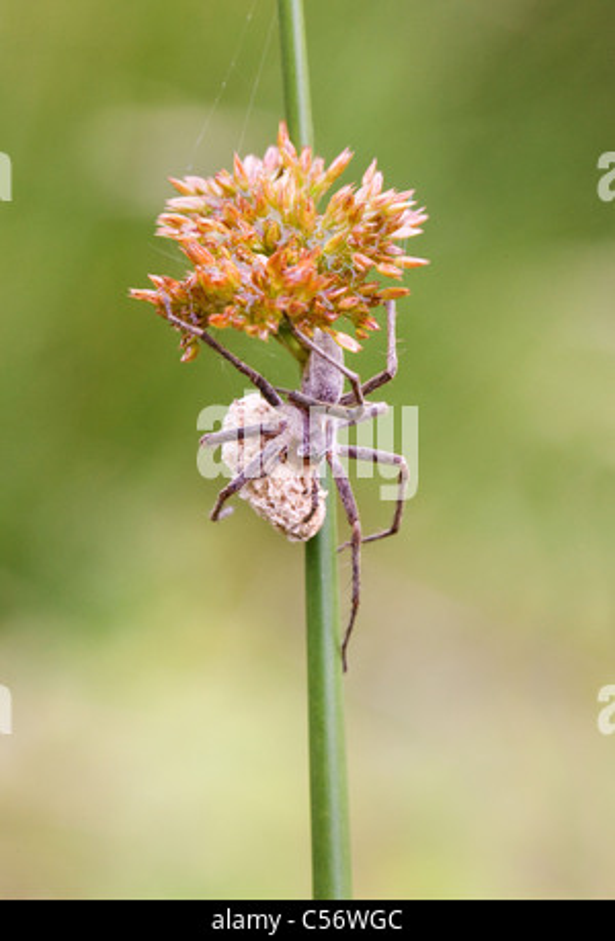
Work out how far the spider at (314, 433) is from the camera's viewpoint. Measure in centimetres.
14.3cm
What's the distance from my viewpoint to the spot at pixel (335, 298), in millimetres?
132mm
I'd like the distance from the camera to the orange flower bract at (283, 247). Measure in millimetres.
134mm
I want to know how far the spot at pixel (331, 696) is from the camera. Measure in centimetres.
12.0cm
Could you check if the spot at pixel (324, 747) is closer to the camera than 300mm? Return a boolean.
true
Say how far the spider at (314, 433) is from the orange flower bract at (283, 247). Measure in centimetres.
1.8cm
